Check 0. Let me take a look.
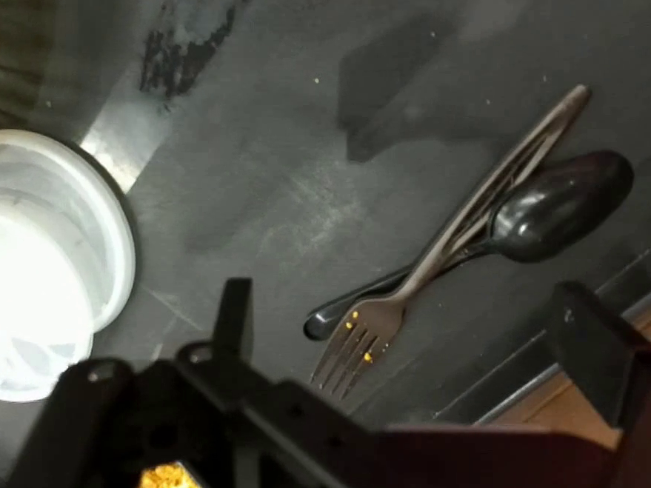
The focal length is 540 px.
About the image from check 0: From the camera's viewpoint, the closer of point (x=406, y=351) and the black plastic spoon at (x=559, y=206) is the black plastic spoon at (x=559, y=206).
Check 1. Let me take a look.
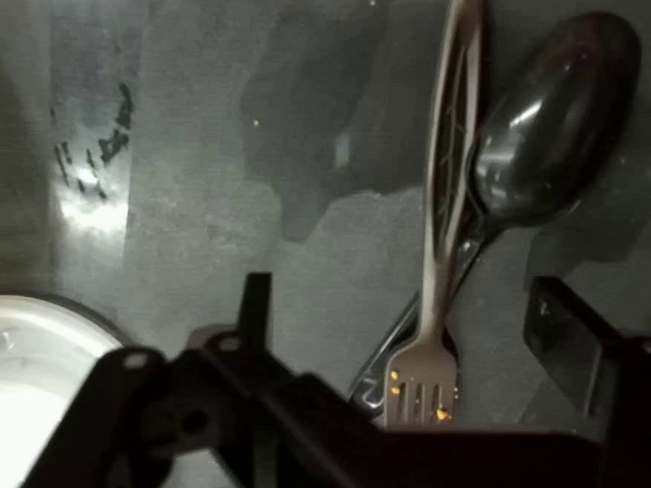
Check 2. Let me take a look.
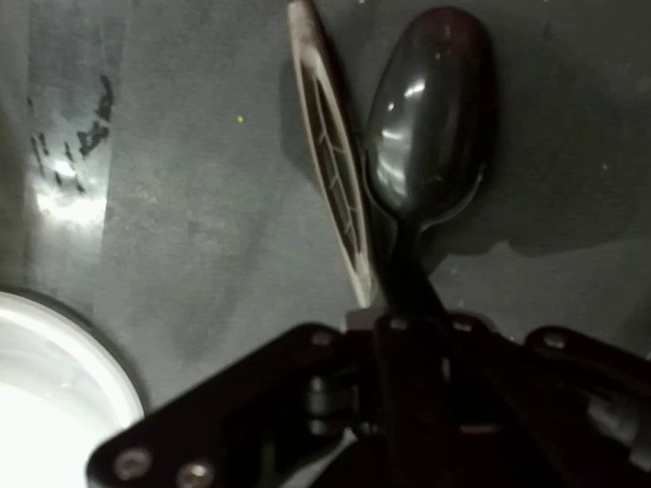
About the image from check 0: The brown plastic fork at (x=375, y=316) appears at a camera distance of 26.1 cm.
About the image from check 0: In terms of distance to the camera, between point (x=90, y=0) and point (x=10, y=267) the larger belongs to point (x=10, y=267).
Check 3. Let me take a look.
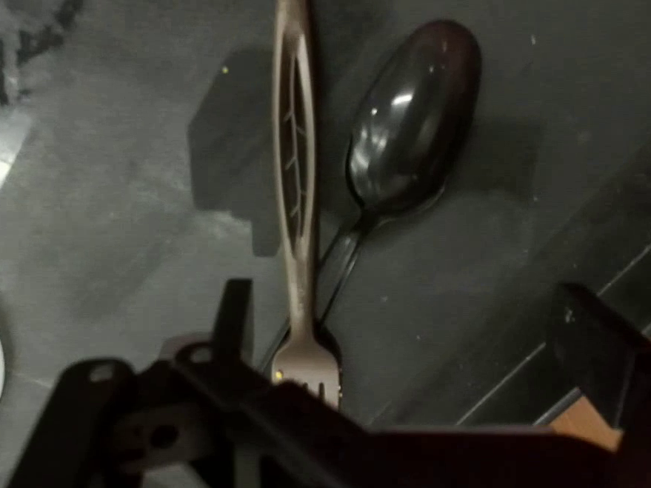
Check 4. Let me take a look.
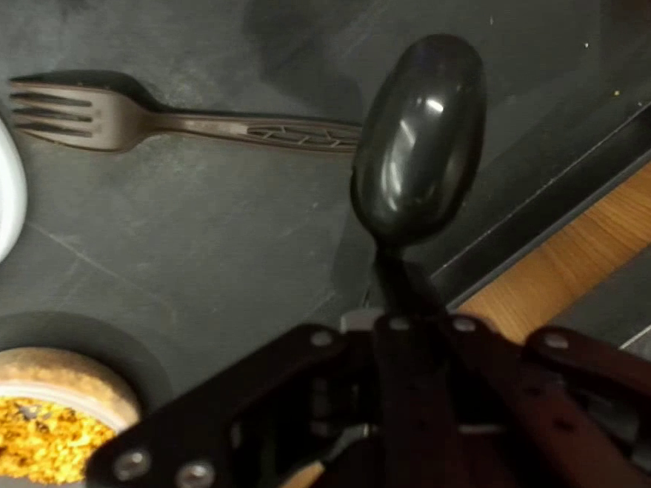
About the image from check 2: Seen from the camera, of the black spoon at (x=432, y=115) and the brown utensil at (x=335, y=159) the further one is the brown utensil.
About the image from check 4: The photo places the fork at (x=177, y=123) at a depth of 22.0 cm.
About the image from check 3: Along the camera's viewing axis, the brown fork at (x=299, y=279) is 18.7 cm out.
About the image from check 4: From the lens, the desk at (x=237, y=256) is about 25.7 cm away.
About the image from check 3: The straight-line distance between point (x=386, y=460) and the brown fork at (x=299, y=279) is 11.3 cm.
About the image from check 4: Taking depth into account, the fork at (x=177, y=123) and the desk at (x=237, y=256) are 6.9 cm apart.
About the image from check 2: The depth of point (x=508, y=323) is 18.8 cm.
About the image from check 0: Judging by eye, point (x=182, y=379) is 10.7 cm from the camera.
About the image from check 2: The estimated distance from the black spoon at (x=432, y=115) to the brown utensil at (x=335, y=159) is 3.5 cm.
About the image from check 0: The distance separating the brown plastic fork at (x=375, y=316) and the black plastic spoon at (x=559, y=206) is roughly 9.4 cm.
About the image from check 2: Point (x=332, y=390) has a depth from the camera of 11.9 cm.
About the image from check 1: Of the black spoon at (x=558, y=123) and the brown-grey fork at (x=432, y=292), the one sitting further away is the brown-grey fork.
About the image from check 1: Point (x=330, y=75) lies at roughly 16.1 cm from the camera.
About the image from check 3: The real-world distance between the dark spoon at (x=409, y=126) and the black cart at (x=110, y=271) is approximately 11.2 cm.
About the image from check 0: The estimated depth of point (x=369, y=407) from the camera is 28.3 cm.
